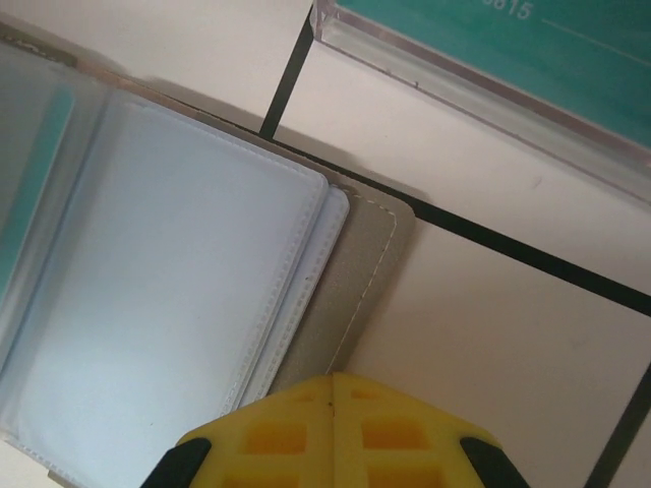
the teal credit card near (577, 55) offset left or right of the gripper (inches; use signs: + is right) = 1.6
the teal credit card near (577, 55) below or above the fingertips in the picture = above
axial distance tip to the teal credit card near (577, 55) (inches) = 0.3
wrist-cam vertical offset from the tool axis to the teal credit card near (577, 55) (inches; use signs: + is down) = -2.8
